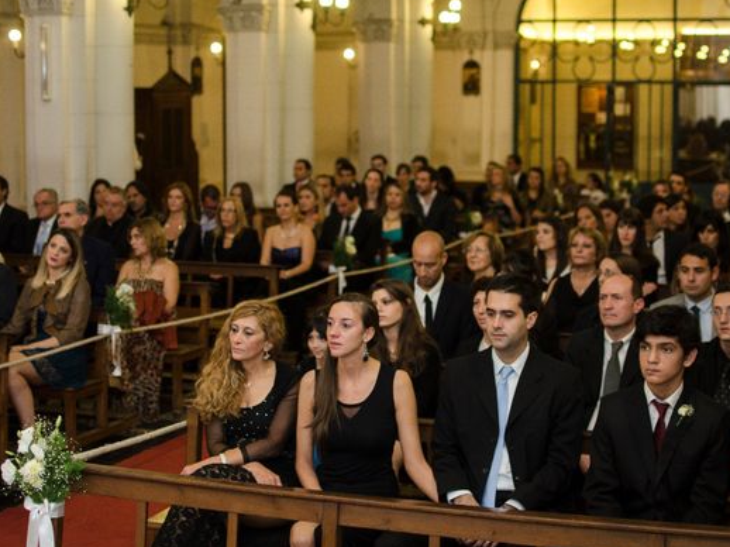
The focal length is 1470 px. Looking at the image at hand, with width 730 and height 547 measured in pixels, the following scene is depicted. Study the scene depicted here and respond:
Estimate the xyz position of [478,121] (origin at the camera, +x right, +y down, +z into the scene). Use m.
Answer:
(2.30, -3.07, 29.87)

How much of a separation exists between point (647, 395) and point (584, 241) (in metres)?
3.94

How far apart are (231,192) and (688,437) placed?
33.7ft

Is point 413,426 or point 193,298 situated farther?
point 193,298

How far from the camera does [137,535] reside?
6720 mm

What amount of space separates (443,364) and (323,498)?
258cm

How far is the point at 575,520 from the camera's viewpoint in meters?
5.76

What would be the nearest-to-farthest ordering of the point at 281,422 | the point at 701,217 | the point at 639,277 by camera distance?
the point at 281,422 < the point at 639,277 < the point at 701,217

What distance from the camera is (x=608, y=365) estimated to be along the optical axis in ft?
26.9

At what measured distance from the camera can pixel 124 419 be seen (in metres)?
11.5

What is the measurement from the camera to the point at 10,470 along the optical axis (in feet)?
20.9

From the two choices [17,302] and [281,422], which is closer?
[281,422]

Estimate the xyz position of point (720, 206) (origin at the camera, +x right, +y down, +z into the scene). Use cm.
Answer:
(436, -82, 1806)

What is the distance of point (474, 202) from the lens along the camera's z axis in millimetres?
22024

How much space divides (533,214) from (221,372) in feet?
41.9

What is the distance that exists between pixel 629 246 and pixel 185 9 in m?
16.4

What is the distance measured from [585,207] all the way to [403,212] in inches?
143

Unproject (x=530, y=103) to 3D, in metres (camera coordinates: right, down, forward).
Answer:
(3.36, -3.44, 29.82)

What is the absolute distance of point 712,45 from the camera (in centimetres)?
2890

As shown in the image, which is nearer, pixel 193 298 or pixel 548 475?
pixel 548 475

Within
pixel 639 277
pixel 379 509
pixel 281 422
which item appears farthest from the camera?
pixel 639 277

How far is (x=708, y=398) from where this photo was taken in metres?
6.71

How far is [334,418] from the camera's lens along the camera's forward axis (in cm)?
706
